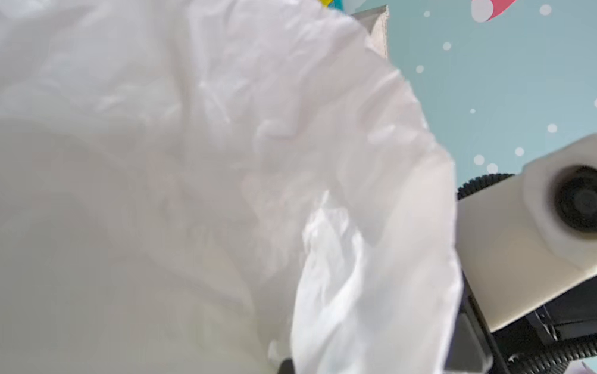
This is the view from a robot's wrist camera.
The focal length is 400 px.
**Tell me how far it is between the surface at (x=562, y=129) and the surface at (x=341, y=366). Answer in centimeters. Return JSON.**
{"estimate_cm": 76.9}

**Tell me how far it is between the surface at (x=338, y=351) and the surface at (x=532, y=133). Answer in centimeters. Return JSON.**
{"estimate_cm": 75.7}

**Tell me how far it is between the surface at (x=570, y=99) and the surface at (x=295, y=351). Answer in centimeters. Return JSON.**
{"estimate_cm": 78.6}

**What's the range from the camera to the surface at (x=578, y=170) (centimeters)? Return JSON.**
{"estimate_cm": 12.6}

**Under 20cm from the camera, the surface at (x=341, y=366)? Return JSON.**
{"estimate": true}

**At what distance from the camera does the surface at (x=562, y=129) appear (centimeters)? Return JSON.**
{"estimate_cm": 69.2}

